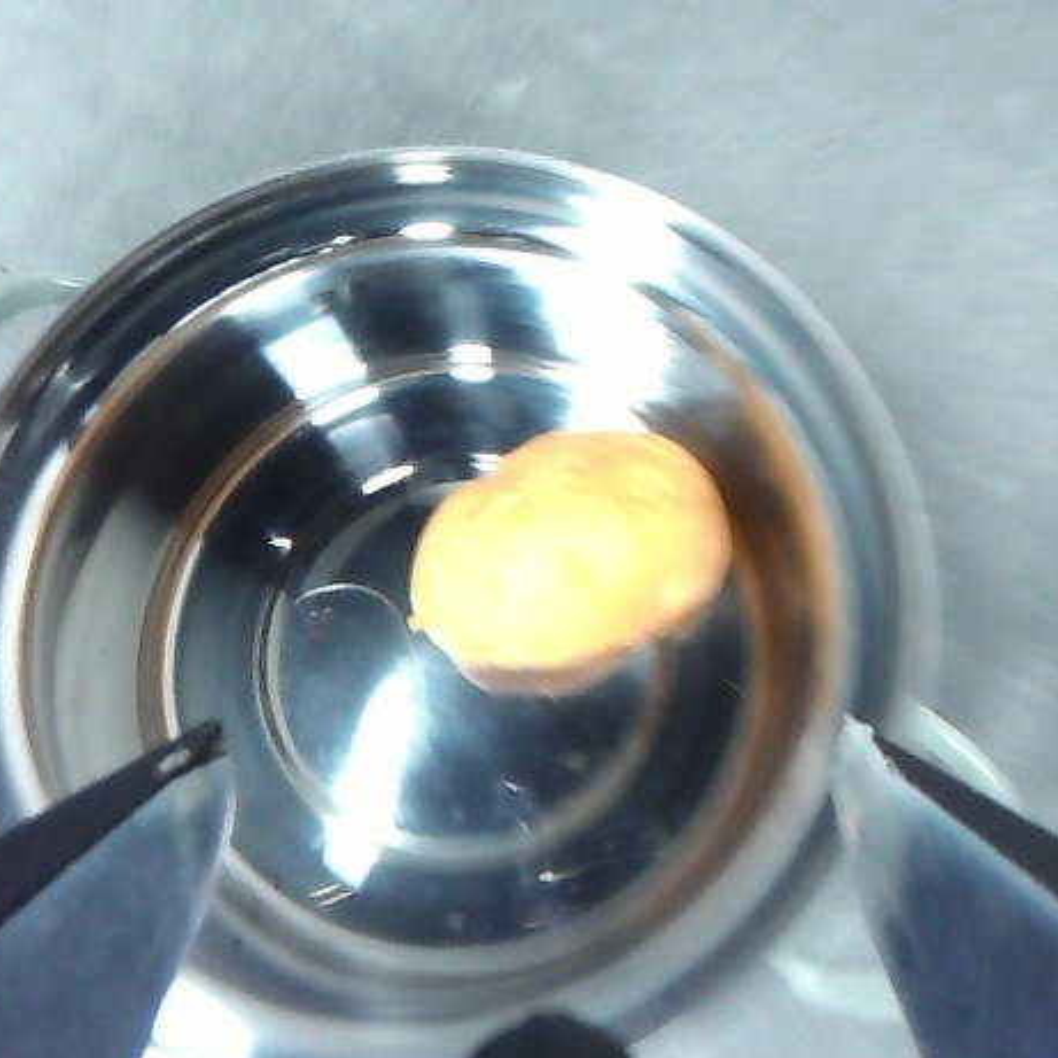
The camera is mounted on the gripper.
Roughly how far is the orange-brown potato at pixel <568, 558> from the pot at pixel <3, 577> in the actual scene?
5.5 inches
